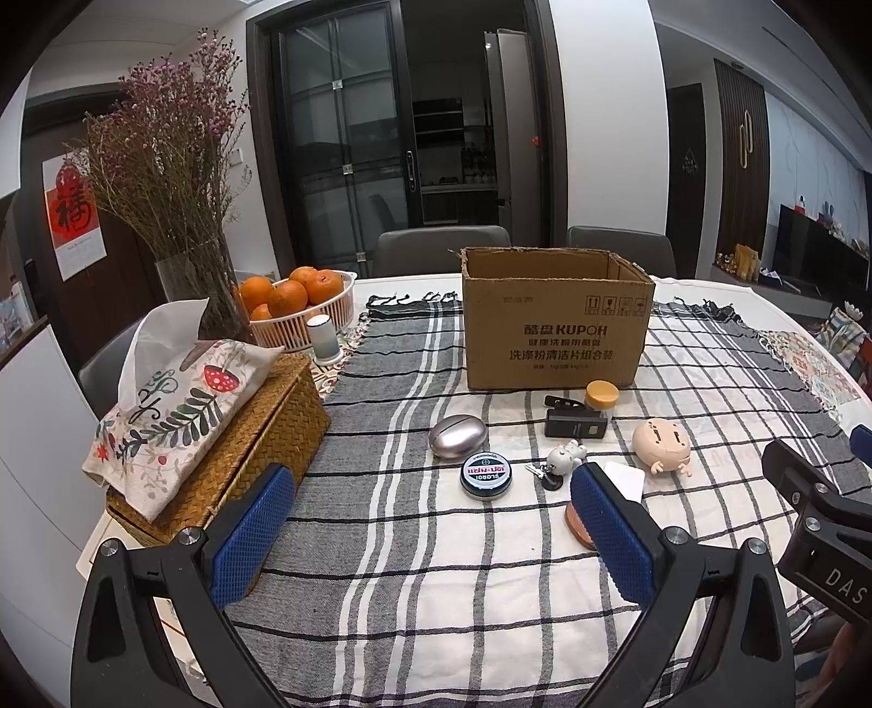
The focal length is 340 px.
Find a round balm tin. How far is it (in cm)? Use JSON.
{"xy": [486, 475], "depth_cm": 29.6}
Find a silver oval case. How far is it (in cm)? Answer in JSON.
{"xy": [458, 431], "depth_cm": 33.7}
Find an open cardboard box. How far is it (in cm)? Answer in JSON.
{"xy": [556, 328], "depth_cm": 35.9}
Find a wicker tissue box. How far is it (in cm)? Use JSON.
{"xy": [229, 452], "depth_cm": 24.0}
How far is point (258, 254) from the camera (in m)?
1.64
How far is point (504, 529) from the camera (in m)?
0.27
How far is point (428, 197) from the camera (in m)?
3.14
